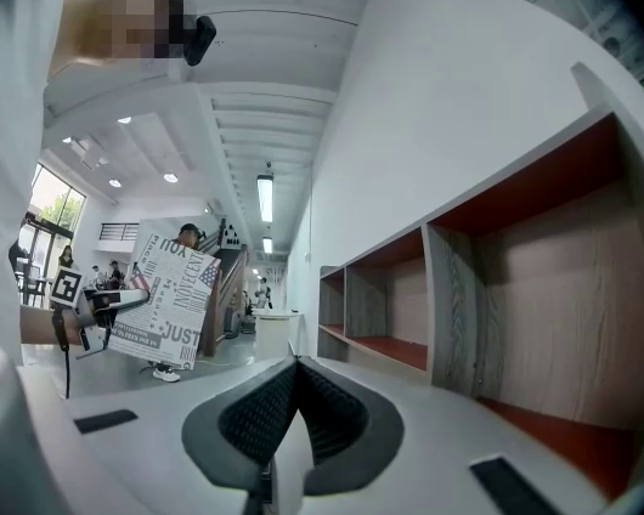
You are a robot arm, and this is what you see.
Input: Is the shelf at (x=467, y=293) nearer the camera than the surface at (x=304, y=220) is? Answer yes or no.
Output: yes
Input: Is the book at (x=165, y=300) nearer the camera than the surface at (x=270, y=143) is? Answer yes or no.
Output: yes
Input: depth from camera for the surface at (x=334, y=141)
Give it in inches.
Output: about 52.6 in
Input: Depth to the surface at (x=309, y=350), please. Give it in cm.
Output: about 165.5 cm
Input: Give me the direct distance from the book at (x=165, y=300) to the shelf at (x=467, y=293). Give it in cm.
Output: about 52.9 cm
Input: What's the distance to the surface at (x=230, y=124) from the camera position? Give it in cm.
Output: about 162.0 cm
